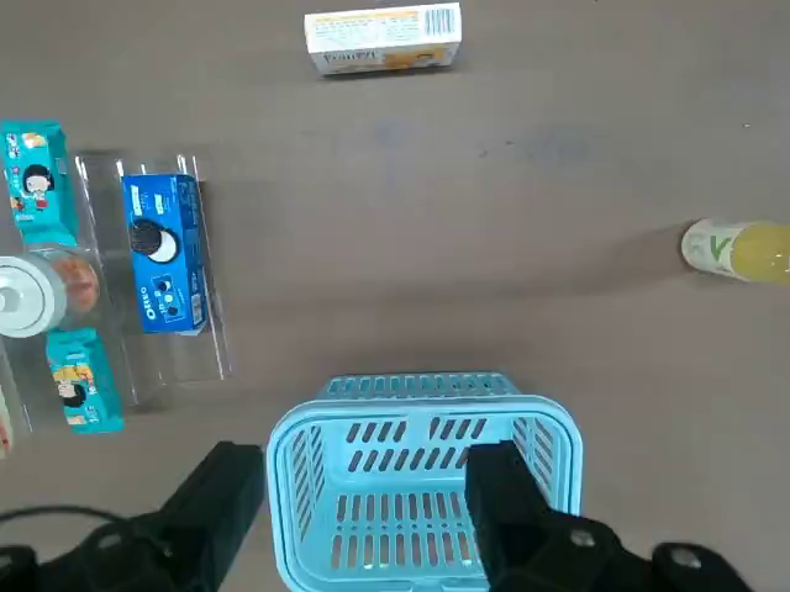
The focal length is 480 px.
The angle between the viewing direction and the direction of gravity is 11 deg.
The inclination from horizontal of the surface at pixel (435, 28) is 3 deg.
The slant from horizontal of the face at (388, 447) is 0 deg.
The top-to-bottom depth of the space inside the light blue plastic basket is 18 cm.
